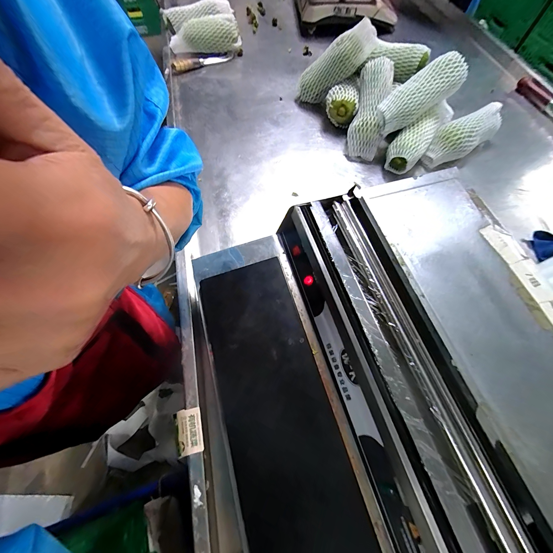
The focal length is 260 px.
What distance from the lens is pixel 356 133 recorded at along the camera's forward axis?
64.4 centimetres

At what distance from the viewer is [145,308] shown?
1.883 ft

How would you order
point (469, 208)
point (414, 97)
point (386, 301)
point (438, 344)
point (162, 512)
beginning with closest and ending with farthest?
point (438, 344) < point (386, 301) < point (469, 208) < point (414, 97) < point (162, 512)

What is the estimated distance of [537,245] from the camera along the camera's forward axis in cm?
54.3

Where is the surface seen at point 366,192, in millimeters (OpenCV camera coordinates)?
(133, -124, 384)

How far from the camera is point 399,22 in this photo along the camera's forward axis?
37.86 inches

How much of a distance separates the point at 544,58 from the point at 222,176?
208.3 centimetres

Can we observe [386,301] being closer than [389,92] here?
Yes

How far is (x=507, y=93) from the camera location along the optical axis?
0.810m

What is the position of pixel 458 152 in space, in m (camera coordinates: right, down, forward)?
(0.436, -0.299, 0.624)

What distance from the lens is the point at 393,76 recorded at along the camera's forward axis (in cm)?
64.7

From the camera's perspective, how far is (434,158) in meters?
0.645

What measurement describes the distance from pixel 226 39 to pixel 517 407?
1.103m

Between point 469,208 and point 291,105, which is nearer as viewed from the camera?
point 469,208

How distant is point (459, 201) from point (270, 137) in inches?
19.69

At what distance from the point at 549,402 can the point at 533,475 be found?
7.0 cm

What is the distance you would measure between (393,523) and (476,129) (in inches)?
32.25

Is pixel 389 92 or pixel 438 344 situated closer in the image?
pixel 438 344

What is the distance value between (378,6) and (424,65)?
0.445 meters

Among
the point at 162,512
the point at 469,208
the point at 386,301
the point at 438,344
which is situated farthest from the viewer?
the point at 162,512

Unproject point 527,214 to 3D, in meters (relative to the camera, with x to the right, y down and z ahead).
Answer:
(0.573, -0.142, 0.593)

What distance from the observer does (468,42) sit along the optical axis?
890 millimetres

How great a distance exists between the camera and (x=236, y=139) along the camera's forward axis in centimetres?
68.7
